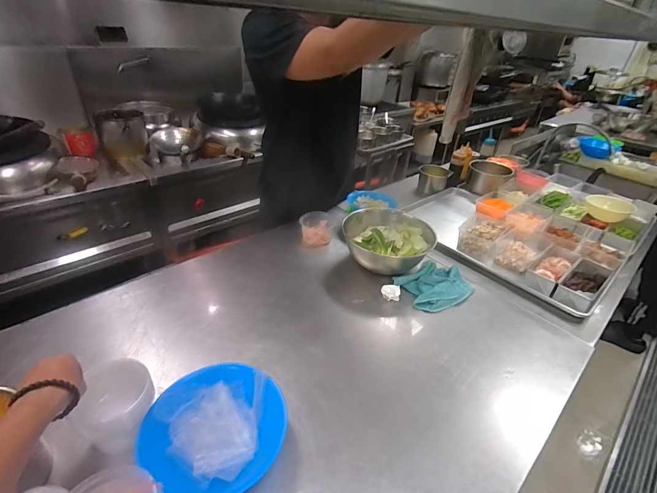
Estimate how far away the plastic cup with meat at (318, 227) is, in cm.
112.6
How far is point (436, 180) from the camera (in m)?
1.478
